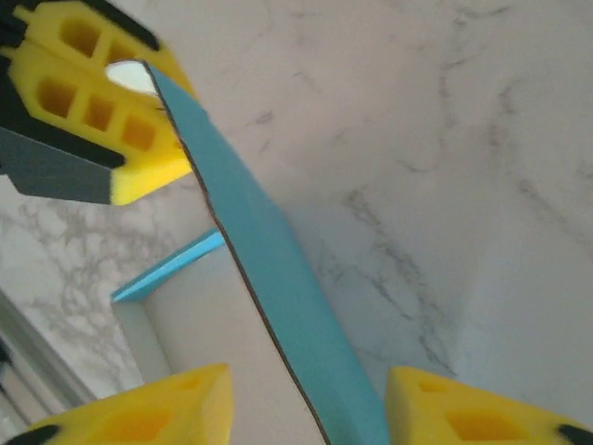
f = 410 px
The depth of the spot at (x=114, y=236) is 13.3in.
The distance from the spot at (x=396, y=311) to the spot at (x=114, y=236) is 9.2in.
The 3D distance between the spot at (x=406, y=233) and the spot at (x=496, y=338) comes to 3.0in.
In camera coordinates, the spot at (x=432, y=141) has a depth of 9.3in.
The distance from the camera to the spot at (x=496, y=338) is 8.7in.
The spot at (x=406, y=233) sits 9.5in from the camera.
